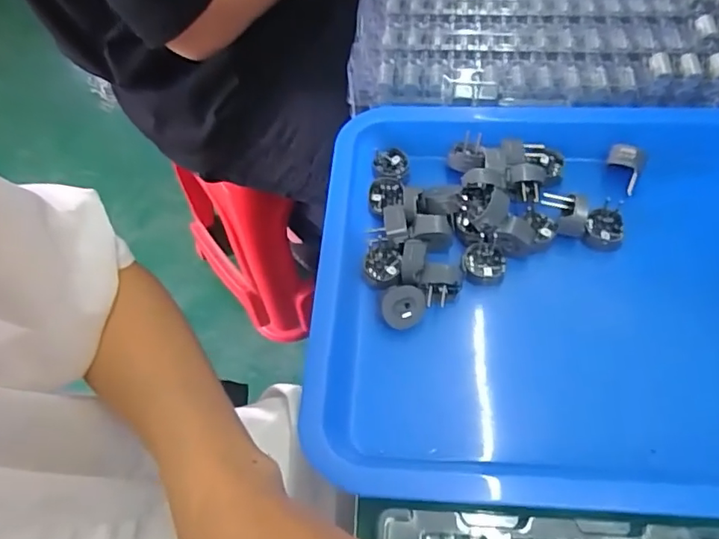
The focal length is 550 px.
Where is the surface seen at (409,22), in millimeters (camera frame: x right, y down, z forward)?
(41, -200, 441)

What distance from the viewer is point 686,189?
0.37 metres

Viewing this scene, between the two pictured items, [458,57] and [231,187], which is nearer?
[458,57]

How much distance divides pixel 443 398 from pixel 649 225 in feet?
0.64

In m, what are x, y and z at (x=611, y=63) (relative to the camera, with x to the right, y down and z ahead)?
(0.186, -0.152, 0.396)

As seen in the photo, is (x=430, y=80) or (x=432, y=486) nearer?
(x=432, y=486)

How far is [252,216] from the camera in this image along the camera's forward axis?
96.2 cm

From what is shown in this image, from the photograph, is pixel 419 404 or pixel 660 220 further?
pixel 660 220

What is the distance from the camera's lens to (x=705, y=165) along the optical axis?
364mm

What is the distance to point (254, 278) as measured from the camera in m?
1.05

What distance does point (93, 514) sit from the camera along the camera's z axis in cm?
27.6

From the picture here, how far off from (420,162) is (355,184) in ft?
0.19

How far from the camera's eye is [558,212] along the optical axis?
14.28 inches

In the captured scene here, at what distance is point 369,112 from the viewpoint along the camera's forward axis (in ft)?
1.30

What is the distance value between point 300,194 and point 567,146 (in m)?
0.39

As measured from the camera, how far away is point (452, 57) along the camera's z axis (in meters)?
0.41

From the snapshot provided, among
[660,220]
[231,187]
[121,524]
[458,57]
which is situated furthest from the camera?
[231,187]

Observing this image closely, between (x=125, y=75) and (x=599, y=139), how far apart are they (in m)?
0.48

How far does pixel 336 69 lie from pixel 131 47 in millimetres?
302

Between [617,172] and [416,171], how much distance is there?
0.469 feet

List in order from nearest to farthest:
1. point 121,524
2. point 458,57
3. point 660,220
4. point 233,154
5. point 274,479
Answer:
1. point 274,479
2. point 121,524
3. point 660,220
4. point 458,57
5. point 233,154

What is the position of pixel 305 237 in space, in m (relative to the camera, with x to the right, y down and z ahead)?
(-0.095, -0.057, 0.979)

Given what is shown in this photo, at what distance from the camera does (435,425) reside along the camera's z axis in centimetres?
30.9
